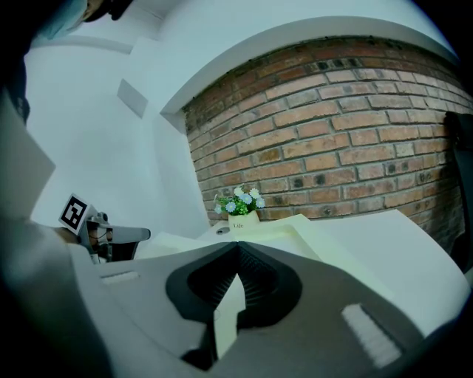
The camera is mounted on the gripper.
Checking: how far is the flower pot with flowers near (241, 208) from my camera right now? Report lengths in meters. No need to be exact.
Around 0.38 metres.
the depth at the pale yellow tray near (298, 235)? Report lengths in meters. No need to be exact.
Around 0.24 metres.
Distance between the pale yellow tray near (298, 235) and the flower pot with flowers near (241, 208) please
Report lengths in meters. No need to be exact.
Around 0.20 metres.
